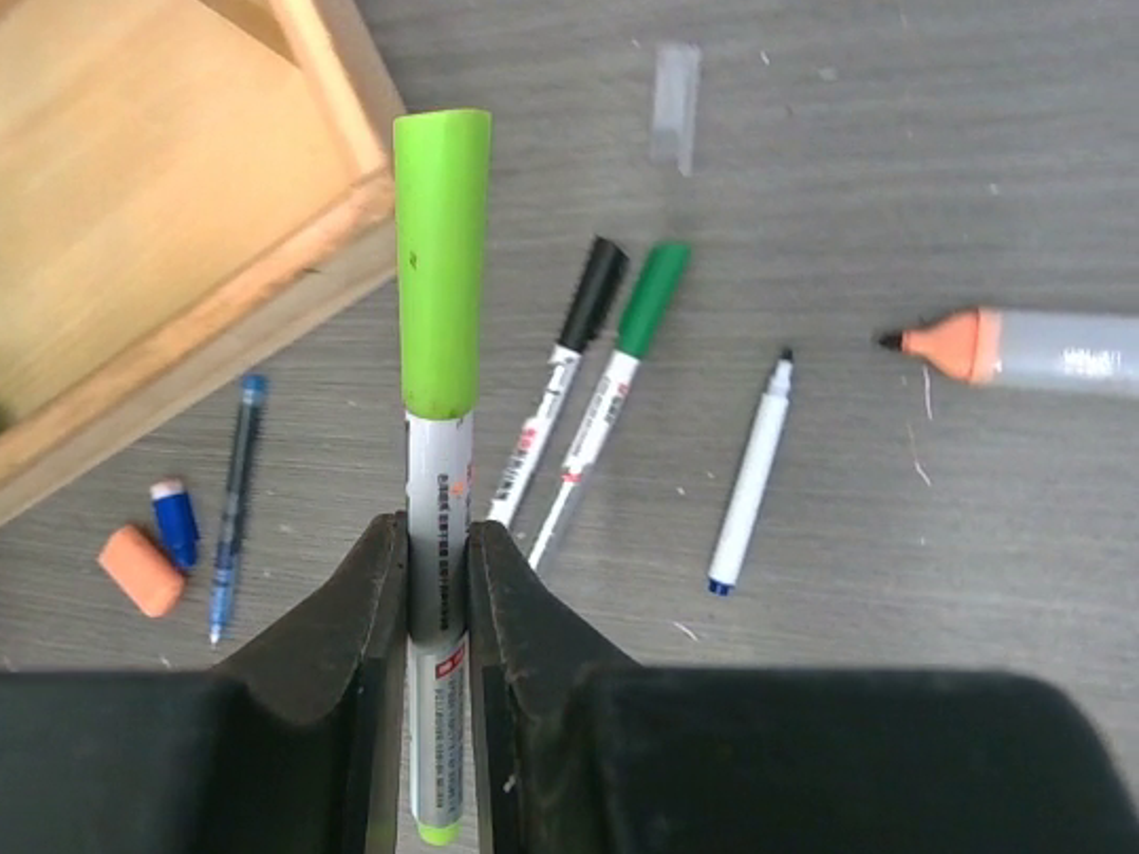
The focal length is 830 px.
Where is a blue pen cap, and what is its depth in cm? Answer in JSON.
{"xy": [170, 495], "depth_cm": 37.2}
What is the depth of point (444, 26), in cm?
32.6
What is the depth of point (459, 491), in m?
0.13
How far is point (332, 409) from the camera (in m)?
0.35
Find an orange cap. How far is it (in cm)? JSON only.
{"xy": [140, 569], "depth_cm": 37.2}
